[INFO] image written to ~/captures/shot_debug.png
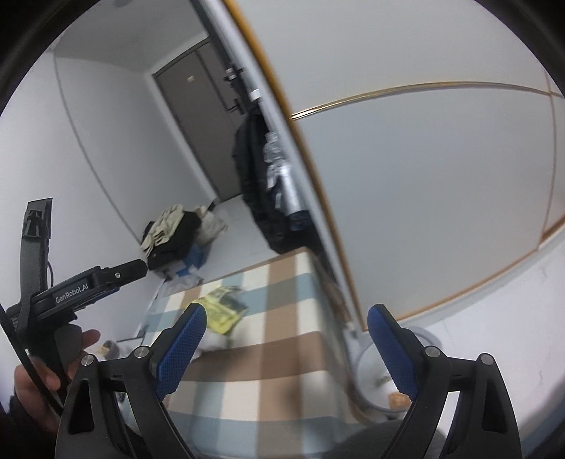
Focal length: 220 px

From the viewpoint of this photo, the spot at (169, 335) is 80 millimetres away.
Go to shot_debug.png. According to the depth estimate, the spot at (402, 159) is 290 millimetres from the camera.
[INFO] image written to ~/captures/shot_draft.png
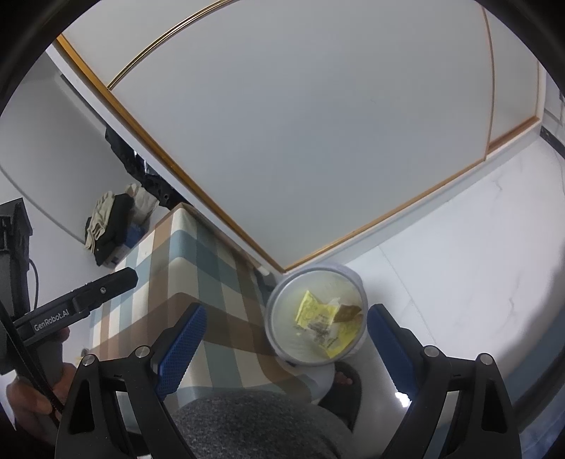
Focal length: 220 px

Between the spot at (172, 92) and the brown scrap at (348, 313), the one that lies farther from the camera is the brown scrap at (348, 313).
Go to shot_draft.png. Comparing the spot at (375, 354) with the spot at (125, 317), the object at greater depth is the spot at (375, 354).
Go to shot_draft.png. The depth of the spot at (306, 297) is 494 millimetres.
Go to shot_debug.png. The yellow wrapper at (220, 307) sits 379 millimetres from the camera.
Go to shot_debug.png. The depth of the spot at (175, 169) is 2007 millimetres.
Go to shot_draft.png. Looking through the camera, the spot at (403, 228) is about 609 millimetres away.
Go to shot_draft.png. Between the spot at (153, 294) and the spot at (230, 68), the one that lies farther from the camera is the spot at (153, 294).
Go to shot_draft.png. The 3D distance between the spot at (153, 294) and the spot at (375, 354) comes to 527 millimetres.
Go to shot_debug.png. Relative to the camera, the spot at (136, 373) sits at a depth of 54 millimetres.
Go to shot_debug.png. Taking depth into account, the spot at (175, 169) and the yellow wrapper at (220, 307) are 2160 millimetres apart.
